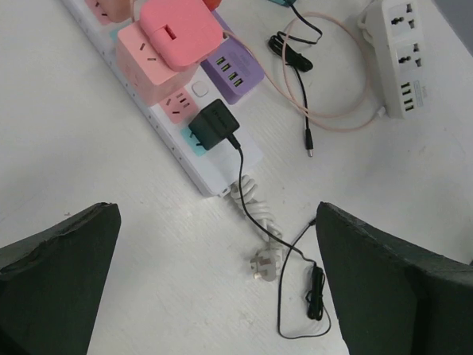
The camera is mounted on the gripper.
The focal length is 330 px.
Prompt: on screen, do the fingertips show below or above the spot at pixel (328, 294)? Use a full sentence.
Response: In the image, the fingertips are above the spot at pixel (328, 294).

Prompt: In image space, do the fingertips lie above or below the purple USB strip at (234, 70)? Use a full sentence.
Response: In the picture, the fingertips are below the purple USB strip at (234, 70).

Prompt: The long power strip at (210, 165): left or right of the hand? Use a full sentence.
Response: To center on the long power strip at (210, 165), the arm must translate right.

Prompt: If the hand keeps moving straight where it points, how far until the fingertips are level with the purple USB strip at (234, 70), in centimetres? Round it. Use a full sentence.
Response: The forward distance from the fingertips along the tool axis to the purple USB strip at (234, 70) is 23 centimetres.

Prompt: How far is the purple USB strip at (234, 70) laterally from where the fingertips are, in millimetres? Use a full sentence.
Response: In the left-right direction, the purple USB strip at (234, 70) is displaced from the claw by 41 millimetres to the right.

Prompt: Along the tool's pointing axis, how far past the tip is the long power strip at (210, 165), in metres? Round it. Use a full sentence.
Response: Counting only the direction the gripper points, the long power strip at (210, 165) is ahead of the jaw tips by 0.14 metres.

